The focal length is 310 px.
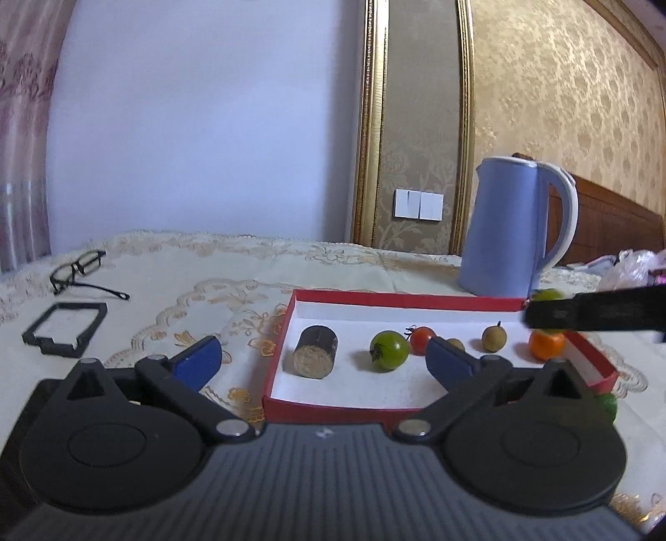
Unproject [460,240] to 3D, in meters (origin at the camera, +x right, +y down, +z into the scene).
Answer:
(0.480, -0.081, 1.012)

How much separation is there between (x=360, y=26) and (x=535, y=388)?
1.14m

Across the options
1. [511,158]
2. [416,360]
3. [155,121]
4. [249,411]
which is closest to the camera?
[249,411]

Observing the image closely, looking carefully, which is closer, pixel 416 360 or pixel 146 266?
pixel 416 360

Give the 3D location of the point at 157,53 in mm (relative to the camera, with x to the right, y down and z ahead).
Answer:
(-596, -758, 807)

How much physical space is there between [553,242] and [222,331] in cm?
124.9

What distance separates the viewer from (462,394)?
70mm

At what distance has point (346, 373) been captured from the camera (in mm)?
256

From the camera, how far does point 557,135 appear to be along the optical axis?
1.02 metres

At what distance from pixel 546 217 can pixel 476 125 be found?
75.0cm

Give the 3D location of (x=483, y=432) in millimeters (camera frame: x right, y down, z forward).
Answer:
(34, 36, 52)

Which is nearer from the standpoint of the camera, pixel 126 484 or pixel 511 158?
pixel 126 484

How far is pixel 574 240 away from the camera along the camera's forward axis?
40.43 inches

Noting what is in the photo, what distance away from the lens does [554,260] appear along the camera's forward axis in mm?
389

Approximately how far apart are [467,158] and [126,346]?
1068 mm

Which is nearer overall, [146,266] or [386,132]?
[146,266]

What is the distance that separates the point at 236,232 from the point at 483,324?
0.86 m

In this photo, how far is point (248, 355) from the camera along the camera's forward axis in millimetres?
271

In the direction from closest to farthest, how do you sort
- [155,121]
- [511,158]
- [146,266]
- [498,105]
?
[511,158]
[146,266]
[155,121]
[498,105]

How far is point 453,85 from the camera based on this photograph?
2.901ft

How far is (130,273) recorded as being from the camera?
0.45 metres

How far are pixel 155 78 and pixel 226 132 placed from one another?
0.37 meters

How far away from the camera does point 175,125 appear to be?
2.950 feet
